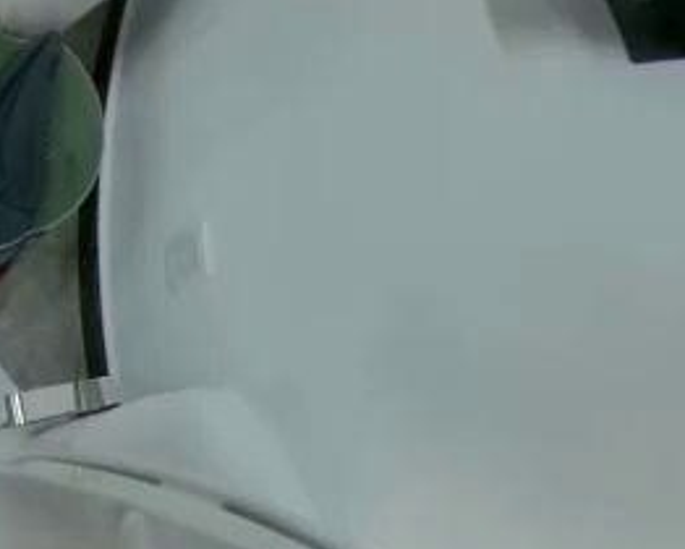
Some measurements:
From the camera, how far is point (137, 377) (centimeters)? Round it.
71 cm
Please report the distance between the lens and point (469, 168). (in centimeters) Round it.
46 cm
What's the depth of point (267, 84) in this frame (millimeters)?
659 mm
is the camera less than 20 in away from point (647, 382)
yes
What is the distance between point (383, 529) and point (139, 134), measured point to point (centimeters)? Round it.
86 cm
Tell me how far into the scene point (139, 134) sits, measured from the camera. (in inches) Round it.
33 in
